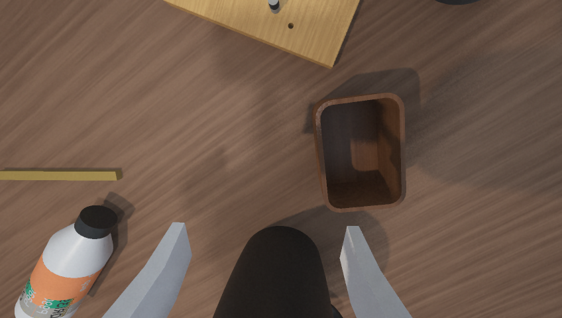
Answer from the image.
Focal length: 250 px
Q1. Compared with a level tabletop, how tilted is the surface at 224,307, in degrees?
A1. Approximately 89 deg

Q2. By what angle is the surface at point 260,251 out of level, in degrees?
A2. Approximately 87 deg

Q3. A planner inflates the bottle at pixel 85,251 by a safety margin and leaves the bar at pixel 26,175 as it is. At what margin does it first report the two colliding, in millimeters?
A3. Approximately 24mm

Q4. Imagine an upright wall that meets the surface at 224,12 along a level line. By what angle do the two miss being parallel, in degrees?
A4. Approximately 90 deg

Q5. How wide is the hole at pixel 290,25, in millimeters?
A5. Approximately 4mm

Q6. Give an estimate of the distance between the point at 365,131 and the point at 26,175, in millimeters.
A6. Approximately 330mm

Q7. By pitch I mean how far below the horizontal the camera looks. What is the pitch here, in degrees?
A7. Approximately 76 deg

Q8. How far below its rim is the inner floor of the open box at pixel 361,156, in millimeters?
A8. Approximately 53mm

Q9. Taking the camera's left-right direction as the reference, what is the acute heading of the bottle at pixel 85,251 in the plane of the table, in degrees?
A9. Approximately 54 deg

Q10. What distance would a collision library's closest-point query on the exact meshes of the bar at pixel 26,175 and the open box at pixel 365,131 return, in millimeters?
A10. Approximately 191mm

